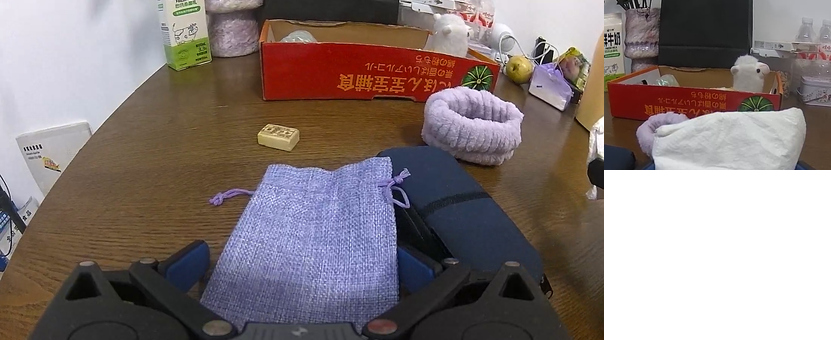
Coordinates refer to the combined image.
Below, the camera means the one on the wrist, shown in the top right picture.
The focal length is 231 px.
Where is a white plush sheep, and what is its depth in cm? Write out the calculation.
Pixel: (750, 75)
Edge pixels: (731, 68), (764, 80)
Apparent size = sqrt((764 - 731)^2 + (80 - 68)^2) = 35 px
True size: about 6.0 cm
Depth = focal length * true size / apparent size = 231 * 6.0 / 35 = 39.6 cm
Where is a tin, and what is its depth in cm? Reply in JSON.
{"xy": [818, 95], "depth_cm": 53.2}
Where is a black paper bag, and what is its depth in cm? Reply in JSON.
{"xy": [705, 22], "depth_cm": 56.3}
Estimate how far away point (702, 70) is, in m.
0.59
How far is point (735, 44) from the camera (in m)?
0.56
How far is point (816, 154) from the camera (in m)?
0.31
